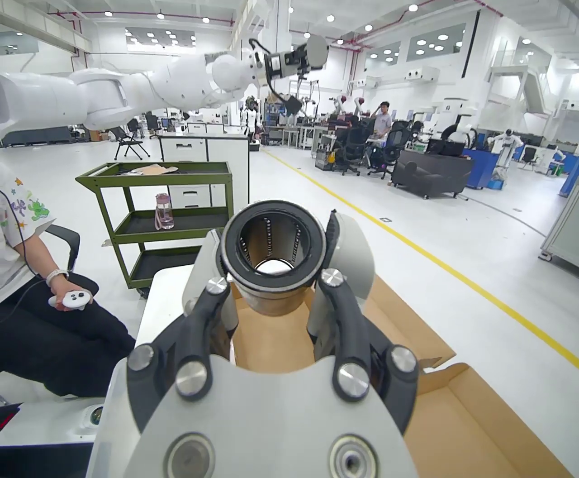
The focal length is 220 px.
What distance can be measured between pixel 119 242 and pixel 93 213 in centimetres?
169.9

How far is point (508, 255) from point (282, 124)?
567.3cm

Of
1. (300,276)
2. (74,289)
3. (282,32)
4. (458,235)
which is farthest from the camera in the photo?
(282,32)

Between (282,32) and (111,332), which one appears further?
(282,32)

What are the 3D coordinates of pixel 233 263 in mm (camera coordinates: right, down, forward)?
(-23, 16, 101)

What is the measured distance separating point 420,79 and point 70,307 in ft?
23.15

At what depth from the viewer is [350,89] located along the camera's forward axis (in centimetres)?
589.5

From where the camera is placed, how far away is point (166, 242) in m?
1.92

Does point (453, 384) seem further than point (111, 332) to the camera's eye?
No

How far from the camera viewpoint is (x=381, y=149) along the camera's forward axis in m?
3.95

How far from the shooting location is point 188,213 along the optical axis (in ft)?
4.78

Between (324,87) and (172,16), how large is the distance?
438.8 cm

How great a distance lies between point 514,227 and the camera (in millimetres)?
2208

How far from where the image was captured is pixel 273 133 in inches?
238.41

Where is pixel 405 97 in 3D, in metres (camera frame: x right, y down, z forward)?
(3.190, -3.363, 5.355)

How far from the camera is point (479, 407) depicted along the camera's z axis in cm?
33.9

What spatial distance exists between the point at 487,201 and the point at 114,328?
416.2 centimetres

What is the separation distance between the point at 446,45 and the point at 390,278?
6.14m

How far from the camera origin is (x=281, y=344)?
479mm

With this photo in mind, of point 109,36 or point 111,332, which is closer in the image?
point 111,332

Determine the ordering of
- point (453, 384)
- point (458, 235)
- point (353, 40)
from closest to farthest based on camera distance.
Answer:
point (453, 384), point (458, 235), point (353, 40)

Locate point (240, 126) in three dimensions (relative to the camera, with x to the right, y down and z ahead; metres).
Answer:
(-1.073, -2.601, 5.484)

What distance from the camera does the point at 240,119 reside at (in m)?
5.52
